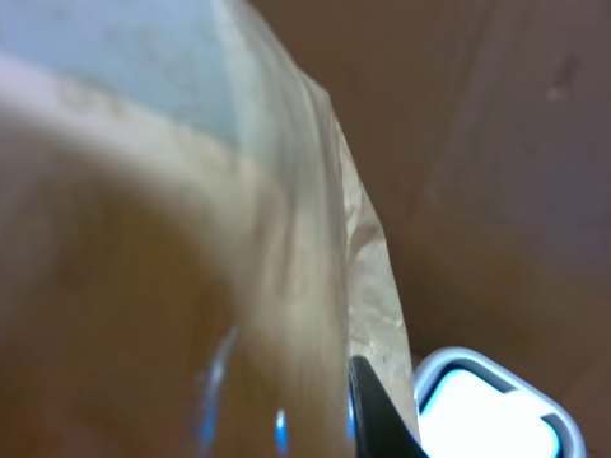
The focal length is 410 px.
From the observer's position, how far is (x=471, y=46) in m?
0.22

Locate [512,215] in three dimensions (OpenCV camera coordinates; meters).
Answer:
(0.128, -0.008, 0.244)

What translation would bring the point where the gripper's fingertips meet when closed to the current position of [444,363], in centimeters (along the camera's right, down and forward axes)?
(7.2, 4.2, 13.4)

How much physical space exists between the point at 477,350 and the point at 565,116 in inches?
7.06

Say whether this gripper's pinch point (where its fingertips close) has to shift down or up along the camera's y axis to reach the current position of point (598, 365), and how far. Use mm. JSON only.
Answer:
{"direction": "down", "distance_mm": 56}

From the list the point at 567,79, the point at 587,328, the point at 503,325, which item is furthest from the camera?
the point at 503,325

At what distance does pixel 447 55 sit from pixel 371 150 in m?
0.08

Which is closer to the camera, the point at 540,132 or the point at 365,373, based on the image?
the point at 365,373

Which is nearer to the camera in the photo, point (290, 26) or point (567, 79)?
point (567, 79)

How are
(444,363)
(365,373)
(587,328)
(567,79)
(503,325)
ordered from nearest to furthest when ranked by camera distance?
(365,373), (567,79), (444,363), (587,328), (503,325)

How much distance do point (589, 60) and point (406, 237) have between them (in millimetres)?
151

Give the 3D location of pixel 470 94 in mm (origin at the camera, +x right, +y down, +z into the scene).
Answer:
(94, -77, 227)

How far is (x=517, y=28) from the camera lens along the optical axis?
0.20 m

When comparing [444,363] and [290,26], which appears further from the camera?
[290,26]

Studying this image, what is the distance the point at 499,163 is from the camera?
23.5 cm

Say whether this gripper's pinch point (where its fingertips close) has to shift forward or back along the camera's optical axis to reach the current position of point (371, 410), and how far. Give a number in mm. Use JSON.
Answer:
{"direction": "back", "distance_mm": 28}

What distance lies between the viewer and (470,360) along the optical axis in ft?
0.75

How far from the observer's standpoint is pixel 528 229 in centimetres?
24.2

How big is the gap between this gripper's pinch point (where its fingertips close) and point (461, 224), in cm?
19.9

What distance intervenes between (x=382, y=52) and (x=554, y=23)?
9.2 cm

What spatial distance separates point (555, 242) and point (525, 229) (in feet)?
0.06

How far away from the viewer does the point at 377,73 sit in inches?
9.88

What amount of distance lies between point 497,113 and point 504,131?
0.44 inches

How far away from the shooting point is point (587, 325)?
248 mm

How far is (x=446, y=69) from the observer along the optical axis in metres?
0.23

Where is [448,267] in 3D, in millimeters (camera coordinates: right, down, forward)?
(102, 28, 286)

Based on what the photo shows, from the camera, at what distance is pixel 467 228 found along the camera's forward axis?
0.26 metres
